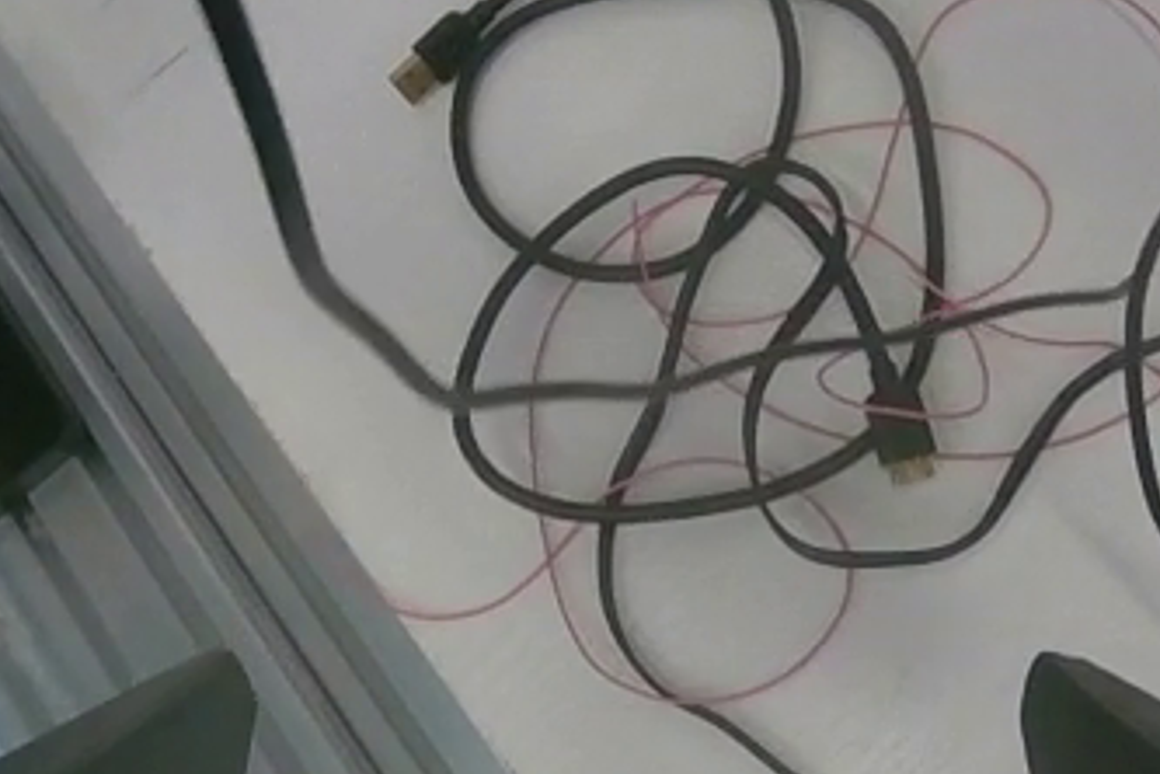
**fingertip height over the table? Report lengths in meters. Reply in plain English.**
The tool tip's height over the table is 0.225 meters.

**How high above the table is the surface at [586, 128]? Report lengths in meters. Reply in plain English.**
Measured up from the table, the surface at [586, 128] is at 0.000 meters.

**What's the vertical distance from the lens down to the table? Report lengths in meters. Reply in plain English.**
The lens's height over the table is 0.369 meters.

